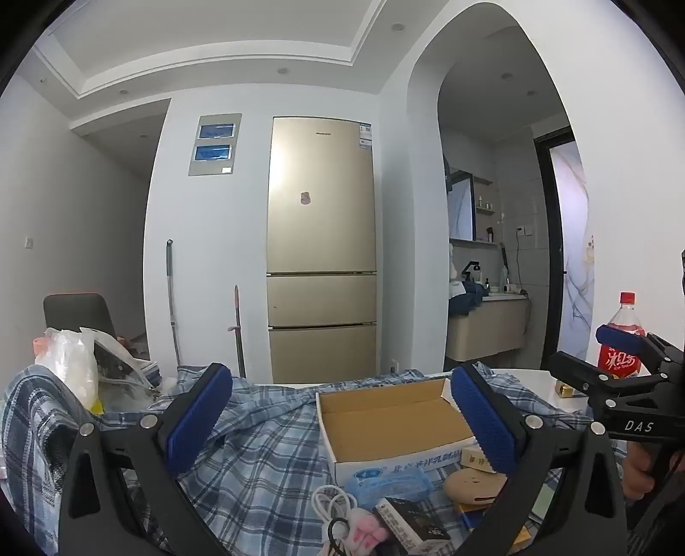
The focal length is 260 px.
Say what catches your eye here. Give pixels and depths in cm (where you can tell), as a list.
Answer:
- blue tissue pack [390, 483]: 20.5 cm
- white cable [332, 507]
- blue plaid shirt [266, 453]: 27.9 cm
- chair [77, 312]
- fridge [321, 248]: 120.8 cm
- black box [411, 524]

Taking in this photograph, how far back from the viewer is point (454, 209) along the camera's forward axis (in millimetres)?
2073

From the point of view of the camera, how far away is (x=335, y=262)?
1.227m

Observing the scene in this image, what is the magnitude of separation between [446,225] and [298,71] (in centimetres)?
155.1

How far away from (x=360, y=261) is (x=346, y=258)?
0.071 meters

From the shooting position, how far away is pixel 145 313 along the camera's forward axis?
1436mm

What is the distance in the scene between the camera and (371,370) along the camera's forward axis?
129.9 cm

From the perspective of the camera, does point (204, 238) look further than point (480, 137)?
No

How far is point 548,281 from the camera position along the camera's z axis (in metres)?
1.606

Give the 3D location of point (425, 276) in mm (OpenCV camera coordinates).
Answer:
(468, -70, 1431)

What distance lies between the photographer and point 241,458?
265 millimetres

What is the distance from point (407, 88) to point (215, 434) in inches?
75.00

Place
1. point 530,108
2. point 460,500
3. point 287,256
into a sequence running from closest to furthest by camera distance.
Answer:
point 460,500 < point 287,256 < point 530,108

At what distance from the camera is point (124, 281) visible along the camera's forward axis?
2.446 metres

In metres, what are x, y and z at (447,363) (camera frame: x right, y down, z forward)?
(0.777, 0.557, 1.785)

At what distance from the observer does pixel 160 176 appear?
140.5 centimetres

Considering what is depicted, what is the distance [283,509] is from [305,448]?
0.389 ft

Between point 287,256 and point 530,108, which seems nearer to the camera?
point 287,256
